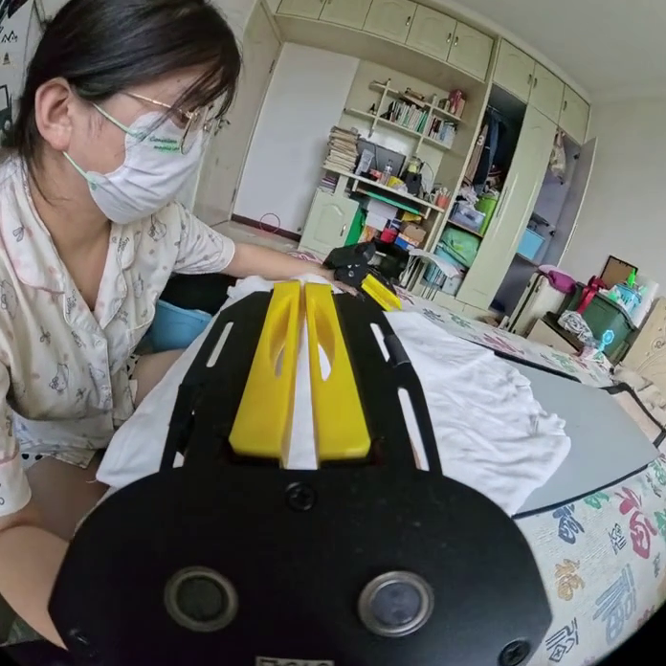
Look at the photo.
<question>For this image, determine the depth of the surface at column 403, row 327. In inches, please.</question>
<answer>The camera is 32.3 inches from the surface at column 403, row 327.</answer>
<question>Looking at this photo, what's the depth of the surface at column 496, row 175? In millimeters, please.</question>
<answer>Around 2902 millimeters.</answer>
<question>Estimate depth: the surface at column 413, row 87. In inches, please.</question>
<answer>It's about 108.8 inches away.</answer>
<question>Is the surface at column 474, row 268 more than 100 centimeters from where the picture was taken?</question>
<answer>yep</answer>
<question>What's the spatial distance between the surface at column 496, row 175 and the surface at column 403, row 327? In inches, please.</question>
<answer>About 139.5 inches, straight-line.</answer>
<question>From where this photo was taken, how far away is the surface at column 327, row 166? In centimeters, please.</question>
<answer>About 282.1 centimeters from the camera.</answer>
